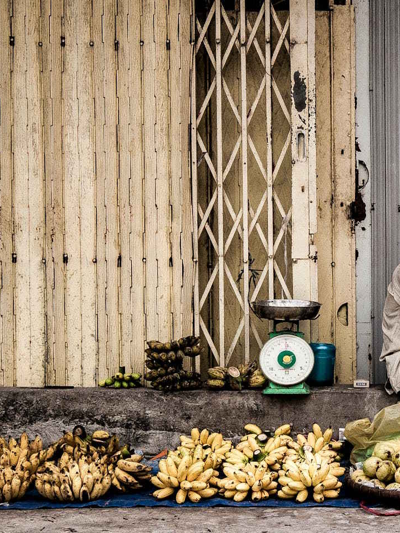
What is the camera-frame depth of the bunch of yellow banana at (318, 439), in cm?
377.7
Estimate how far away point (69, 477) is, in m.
3.29
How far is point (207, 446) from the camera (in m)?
3.69
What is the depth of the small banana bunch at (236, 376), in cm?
427.3
